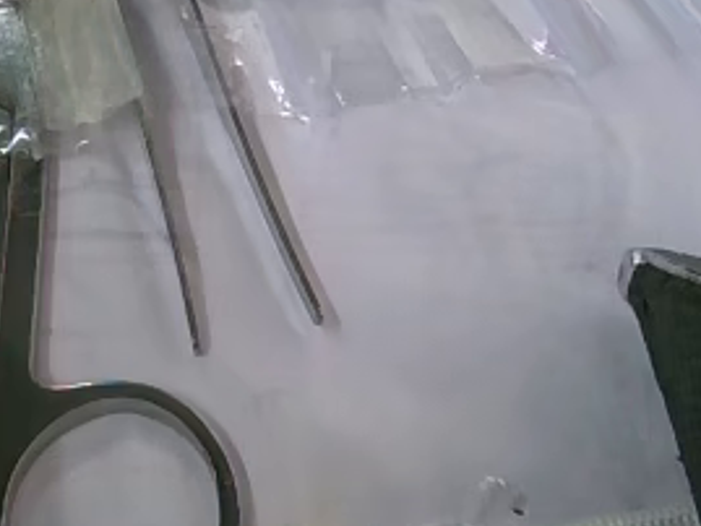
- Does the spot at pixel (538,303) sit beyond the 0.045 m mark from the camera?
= yes
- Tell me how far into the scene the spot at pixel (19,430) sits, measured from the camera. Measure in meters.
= 0.094
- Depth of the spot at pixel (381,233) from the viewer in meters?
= 0.113
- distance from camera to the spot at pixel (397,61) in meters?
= 0.130
